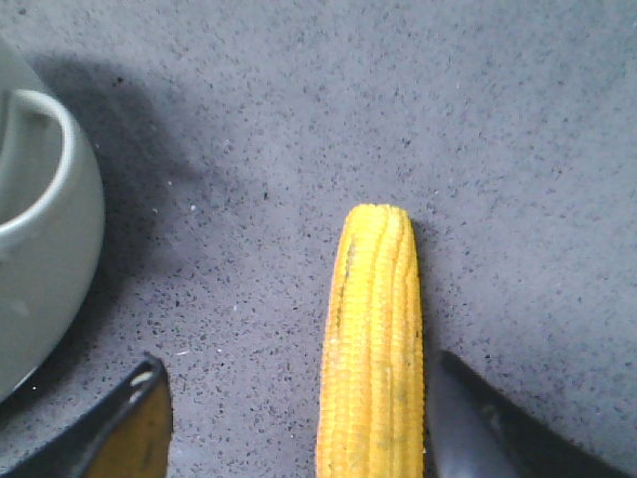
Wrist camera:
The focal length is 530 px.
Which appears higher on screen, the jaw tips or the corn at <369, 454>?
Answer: the jaw tips
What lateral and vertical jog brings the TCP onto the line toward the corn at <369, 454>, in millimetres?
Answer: right 33 mm, then down 96 mm
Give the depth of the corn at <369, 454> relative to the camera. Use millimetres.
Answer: approx. 234 mm
